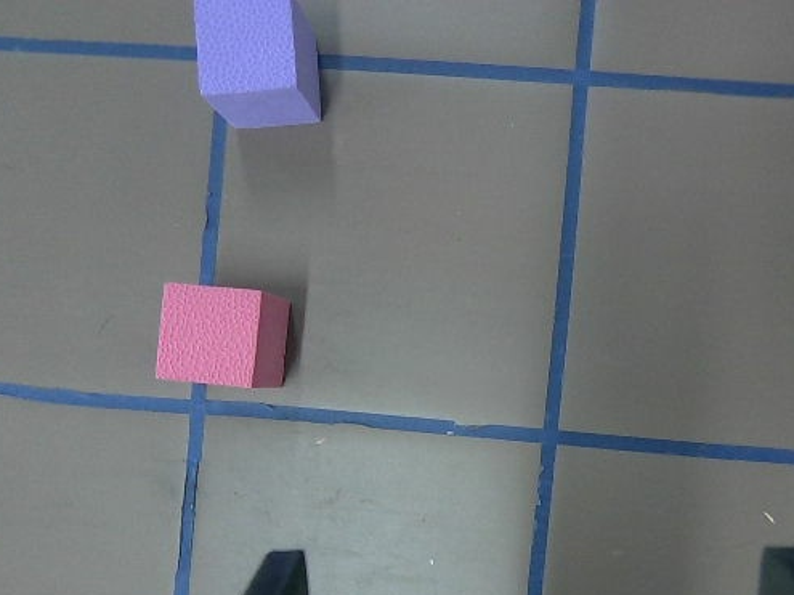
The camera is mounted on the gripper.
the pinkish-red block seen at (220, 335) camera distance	45 cm
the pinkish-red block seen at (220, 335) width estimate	7 cm
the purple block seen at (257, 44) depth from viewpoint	44 cm
